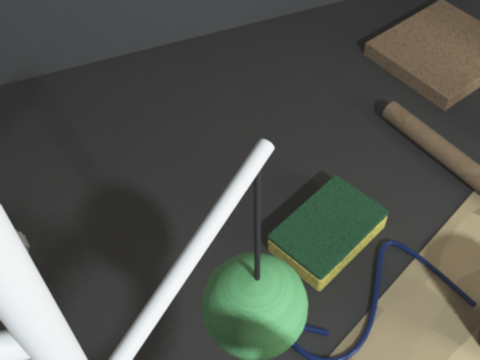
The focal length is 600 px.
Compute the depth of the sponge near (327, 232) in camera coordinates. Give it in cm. 62.4 cm
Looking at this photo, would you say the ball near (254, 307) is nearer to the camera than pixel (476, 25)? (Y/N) Y
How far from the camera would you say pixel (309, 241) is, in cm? 61.8 cm
